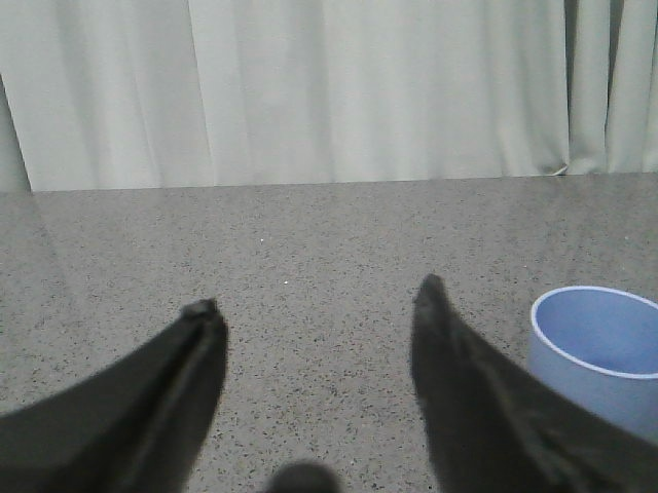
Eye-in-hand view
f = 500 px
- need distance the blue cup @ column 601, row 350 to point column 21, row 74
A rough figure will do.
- ~79cm.
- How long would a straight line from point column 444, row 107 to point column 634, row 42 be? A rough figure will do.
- ~25cm.
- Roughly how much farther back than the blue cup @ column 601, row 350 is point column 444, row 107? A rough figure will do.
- ~40cm.
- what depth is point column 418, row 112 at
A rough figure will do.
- ~72cm.
